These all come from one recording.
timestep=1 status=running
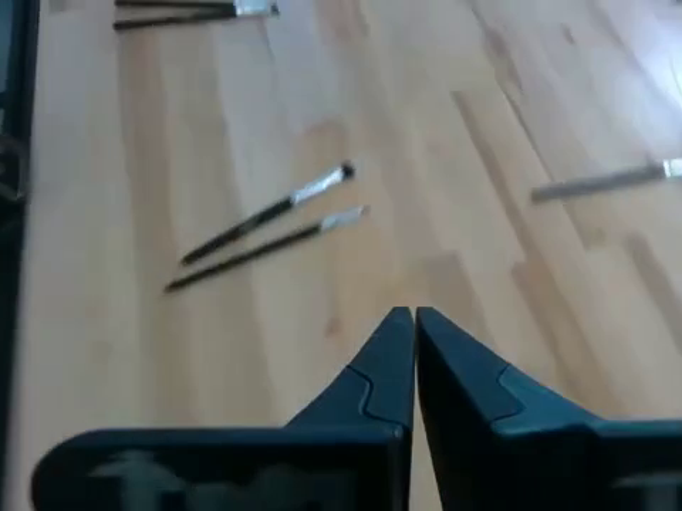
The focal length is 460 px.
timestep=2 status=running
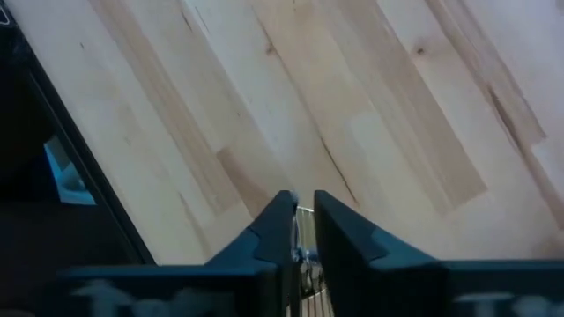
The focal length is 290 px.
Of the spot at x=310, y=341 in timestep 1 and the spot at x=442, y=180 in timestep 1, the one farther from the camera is the spot at x=442, y=180 in timestep 1.
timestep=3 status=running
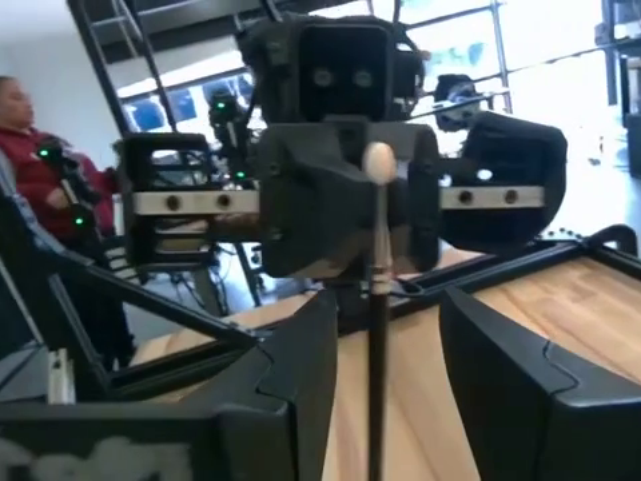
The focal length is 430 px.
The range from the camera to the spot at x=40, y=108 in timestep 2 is 25.9 cm.
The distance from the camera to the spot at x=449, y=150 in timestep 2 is 23.0 cm.
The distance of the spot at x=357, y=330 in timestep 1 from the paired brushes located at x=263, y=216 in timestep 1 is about 10.2 cm.
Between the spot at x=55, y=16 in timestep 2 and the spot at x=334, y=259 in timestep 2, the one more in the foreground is the spot at x=334, y=259 in timestep 2.
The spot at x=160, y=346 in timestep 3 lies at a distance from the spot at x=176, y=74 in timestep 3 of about 394.9 cm.
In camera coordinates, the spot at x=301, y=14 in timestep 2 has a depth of 23.5 cm.
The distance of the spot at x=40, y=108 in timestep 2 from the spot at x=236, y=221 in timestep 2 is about 20.6 cm.
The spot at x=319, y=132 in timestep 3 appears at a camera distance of 15.8 cm.
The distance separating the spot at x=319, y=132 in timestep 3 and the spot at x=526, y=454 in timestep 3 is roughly 12.3 cm.
